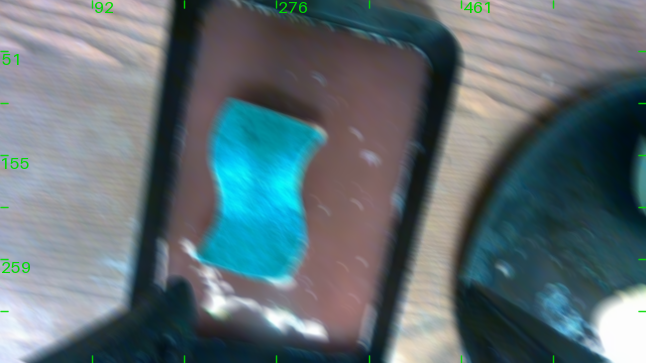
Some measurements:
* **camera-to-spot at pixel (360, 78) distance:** 24.7 centimetres
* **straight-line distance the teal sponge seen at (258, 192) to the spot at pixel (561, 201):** 25.4 centimetres
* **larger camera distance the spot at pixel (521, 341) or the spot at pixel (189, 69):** The spot at pixel (189, 69)
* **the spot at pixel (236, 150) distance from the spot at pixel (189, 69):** 7.0 centimetres
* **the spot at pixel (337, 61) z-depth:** 24.4 centimetres
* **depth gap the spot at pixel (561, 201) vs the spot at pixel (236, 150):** 6.3 centimetres
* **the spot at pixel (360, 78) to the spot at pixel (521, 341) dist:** 21.2 centimetres
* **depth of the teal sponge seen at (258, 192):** 22.1 centimetres
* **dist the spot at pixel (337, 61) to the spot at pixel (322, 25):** 2.8 centimetres
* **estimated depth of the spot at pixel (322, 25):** 23.9 centimetres
